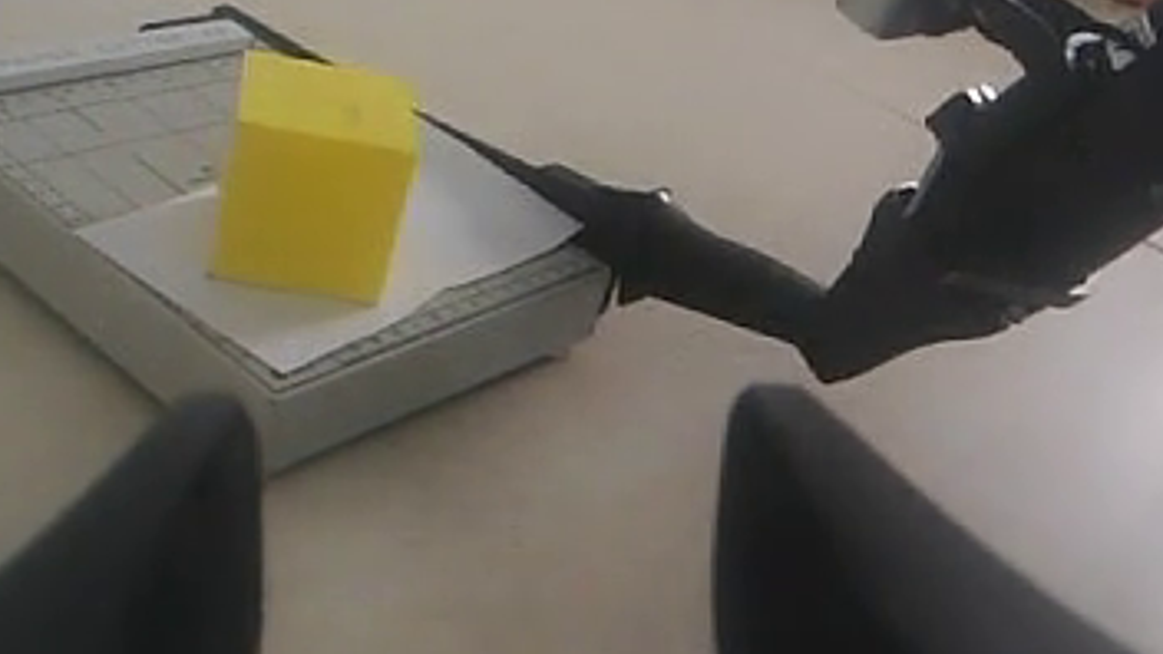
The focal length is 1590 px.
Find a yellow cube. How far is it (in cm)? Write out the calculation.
Pixel: (318, 176)
Endpoints: (300, 288), (338, 67)
Size in pixels = √((338 − 300)² + (288 − 67)²) = 224 px
True size ≈ 7.9 cm
Depth = focal length × true size / size in pixels = 1590 × 7.9 / 224 = 56.1 cm
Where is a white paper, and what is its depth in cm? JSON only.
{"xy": [474, 219], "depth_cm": 62.0}
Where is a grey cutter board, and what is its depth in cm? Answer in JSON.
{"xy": [41, 130], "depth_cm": 59.8}
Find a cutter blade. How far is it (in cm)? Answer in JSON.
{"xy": [698, 265], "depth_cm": 59.1}
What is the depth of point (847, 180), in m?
0.846
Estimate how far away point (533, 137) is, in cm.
79.2
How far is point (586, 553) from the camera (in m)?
0.518
